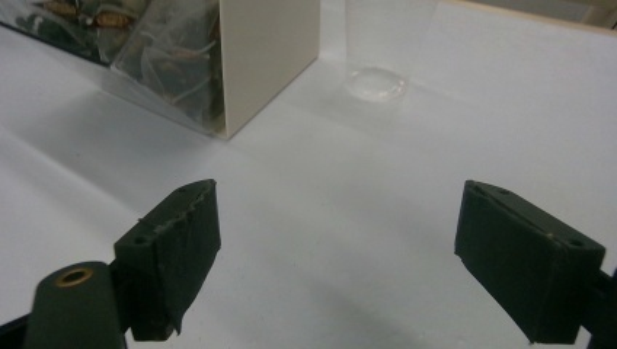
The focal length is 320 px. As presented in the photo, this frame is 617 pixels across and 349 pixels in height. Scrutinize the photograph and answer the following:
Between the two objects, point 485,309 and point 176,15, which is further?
point 176,15

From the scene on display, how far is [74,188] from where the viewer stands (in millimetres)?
185

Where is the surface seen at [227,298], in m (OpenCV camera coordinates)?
(-0.037, 0.057, 0.145)

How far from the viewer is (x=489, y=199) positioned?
0.081m

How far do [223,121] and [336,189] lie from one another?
3.39 inches

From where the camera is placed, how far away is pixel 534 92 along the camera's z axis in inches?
9.69

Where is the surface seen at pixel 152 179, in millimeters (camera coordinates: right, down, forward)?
(-93, 2, 189)

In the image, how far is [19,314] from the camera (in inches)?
5.16

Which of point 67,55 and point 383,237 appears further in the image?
point 67,55

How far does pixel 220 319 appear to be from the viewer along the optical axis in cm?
13.9

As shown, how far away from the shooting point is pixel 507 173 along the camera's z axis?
19.3cm

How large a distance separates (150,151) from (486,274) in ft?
0.644

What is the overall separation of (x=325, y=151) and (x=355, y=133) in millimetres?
28

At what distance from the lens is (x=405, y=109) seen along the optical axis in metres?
0.231

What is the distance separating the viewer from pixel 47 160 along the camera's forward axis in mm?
199

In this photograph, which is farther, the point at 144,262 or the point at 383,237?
the point at 383,237

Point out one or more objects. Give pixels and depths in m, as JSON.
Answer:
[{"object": "box", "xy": [265, 58], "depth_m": 0.209}]

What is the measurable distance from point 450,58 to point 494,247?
0.244m
